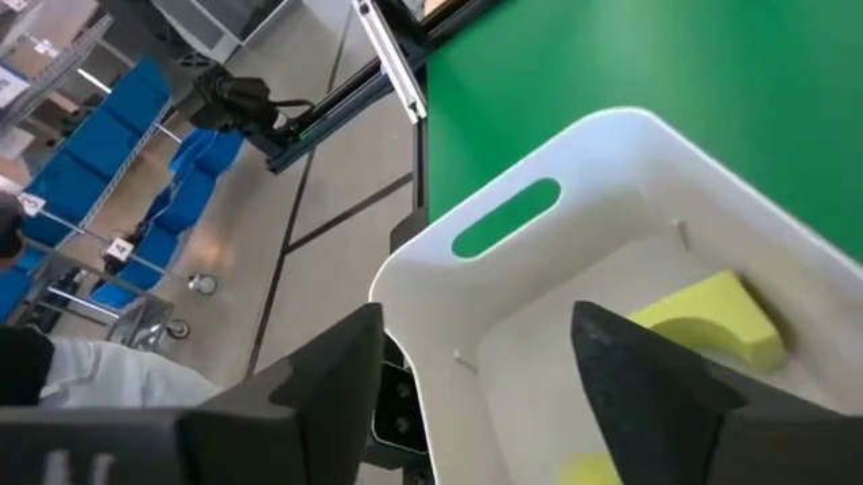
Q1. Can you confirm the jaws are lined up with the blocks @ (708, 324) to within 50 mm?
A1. Nope

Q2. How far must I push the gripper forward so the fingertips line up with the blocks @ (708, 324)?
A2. 4.0 cm

